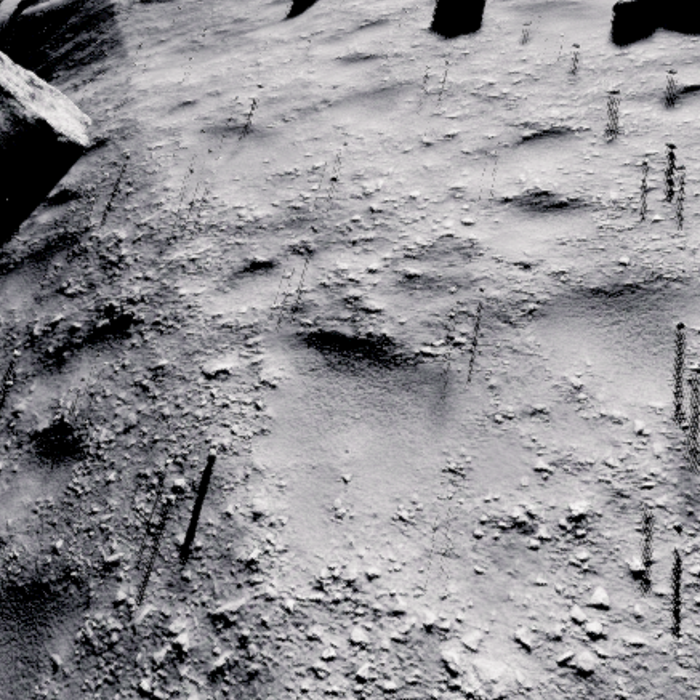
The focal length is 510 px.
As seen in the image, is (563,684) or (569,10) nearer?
(563,684)

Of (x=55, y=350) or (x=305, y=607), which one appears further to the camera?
(x=55, y=350)

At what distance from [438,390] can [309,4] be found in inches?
348

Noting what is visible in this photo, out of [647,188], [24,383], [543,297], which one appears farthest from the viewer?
[24,383]

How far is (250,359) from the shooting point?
3.62 metres

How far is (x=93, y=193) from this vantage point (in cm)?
643

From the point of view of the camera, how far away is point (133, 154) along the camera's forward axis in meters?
6.61

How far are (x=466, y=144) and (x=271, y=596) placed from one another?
13.9 feet

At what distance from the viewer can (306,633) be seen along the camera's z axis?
7.73 feet

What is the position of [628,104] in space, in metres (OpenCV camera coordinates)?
(2.57, -2.23, 4.75)

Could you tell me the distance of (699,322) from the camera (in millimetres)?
3001

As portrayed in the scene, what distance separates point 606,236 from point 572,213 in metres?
0.36

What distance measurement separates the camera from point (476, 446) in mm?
2802

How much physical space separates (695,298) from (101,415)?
4.14 meters

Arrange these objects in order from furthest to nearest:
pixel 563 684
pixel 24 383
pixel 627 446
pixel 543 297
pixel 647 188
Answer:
pixel 24 383 → pixel 647 188 → pixel 543 297 → pixel 627 446 → pixel 563 684

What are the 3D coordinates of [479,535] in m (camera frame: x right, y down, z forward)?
(0.65, 0.94, 2.48)

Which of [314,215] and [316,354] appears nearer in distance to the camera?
[316,354]

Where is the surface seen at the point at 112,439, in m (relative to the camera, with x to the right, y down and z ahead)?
(-1.66, 0.65, 3.66)

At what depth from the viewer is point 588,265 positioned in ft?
11.4

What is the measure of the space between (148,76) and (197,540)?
329 inches

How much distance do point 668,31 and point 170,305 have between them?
19.0ft

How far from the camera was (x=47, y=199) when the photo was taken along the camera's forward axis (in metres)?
6.97

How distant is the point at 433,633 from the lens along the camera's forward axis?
2240mm
